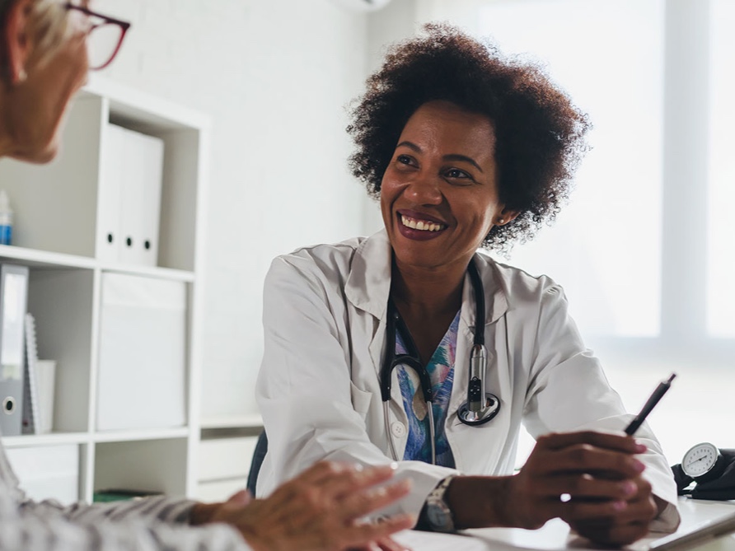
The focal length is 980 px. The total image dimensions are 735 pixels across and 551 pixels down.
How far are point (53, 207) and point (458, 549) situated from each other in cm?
174

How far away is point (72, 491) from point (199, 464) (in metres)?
0.93

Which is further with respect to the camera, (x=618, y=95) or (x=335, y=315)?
(x=618, y=95)

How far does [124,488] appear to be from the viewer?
2796 mm

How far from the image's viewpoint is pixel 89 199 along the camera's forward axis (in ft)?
8.08

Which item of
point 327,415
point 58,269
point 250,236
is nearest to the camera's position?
point 327,415

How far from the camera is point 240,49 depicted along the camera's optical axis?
386cm

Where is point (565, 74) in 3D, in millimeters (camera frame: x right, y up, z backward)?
(868, 883, -4350)

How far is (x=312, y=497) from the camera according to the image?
85 centimetres

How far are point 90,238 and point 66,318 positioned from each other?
0.70 ft

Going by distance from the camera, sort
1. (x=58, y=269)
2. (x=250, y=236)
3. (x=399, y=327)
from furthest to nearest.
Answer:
(x=250, y=236)
(x=58, y=269)
(x=399, y=327)

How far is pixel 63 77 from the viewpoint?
0.91 meters

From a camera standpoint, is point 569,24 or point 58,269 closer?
point 58,269

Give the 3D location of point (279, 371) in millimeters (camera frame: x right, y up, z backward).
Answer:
(-146, -159, -1619)

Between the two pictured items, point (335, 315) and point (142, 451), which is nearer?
point (335, 315)

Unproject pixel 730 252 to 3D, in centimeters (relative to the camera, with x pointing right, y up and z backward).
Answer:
(143, 9, -397)

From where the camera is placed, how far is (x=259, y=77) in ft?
13.0

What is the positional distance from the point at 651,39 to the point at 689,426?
1.60 m

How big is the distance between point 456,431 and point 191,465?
1.26m

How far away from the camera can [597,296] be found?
417 cm

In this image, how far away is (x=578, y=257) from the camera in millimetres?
4218

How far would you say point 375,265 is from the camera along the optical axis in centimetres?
187

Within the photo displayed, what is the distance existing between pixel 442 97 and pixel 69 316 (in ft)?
3.66
